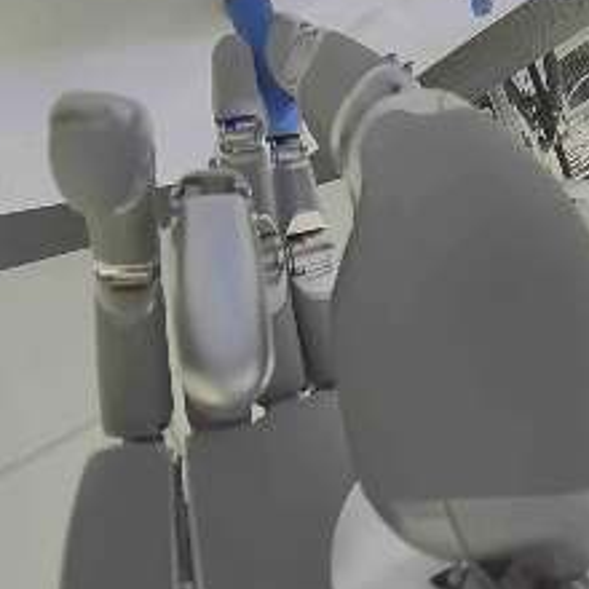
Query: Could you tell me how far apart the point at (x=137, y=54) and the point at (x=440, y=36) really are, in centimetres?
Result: Approx. 22 centimetres
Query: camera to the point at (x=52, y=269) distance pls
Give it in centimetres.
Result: Approx. 98 centimetres
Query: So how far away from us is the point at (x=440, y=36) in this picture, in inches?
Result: Approx. 9 inches
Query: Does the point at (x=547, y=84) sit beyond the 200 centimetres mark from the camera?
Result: No
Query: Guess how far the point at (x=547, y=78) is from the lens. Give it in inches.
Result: Approx. 24 inches
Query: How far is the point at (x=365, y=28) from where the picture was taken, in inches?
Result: Approx. 7 inches
